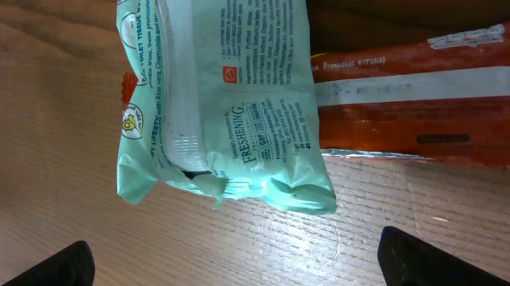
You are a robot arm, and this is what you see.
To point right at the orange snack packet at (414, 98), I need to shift 6.2 cm to the right and 4.9 cm up.
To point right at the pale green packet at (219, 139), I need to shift 0.2 cm to the left and 4.0 cm up.
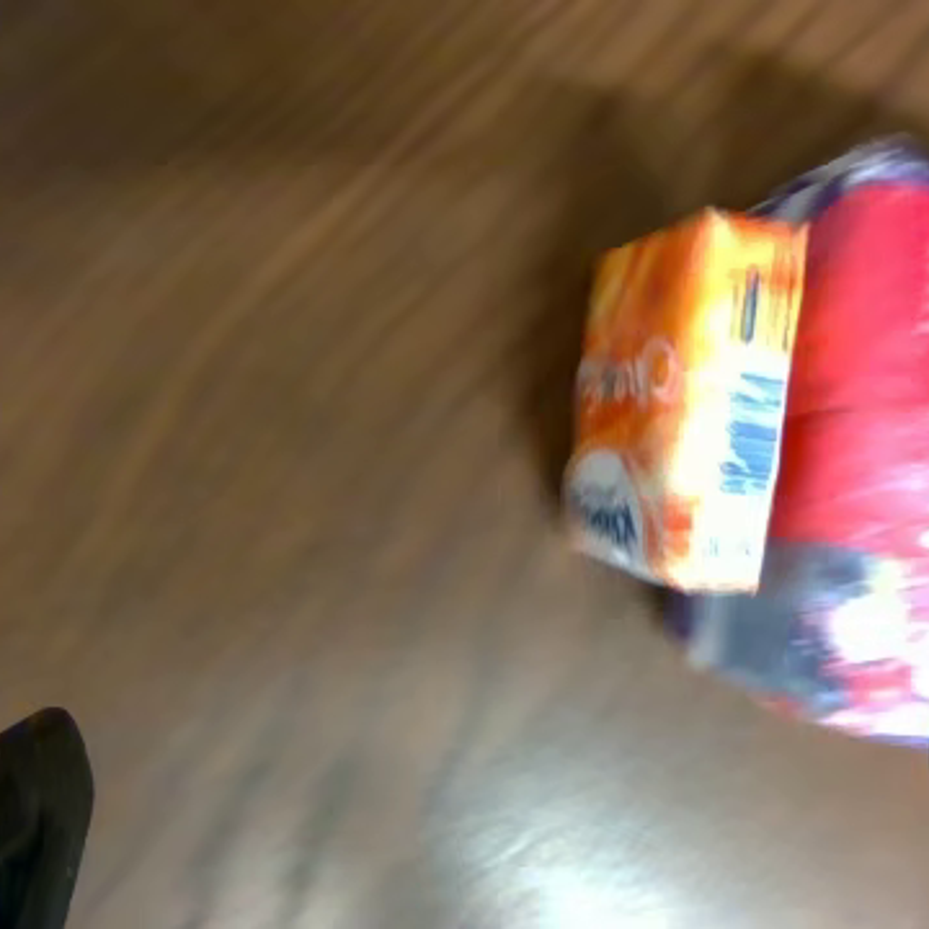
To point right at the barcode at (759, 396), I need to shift 5.3 cm to the right and 1.4 cm up.
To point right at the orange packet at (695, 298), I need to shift 4.0 cm to the right and 3.2 cm up.
